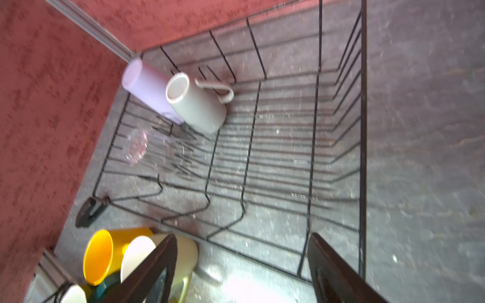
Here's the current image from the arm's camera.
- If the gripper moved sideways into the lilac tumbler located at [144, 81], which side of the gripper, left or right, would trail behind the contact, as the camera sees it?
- Right.
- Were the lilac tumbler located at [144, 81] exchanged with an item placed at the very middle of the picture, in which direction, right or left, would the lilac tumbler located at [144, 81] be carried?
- Right.
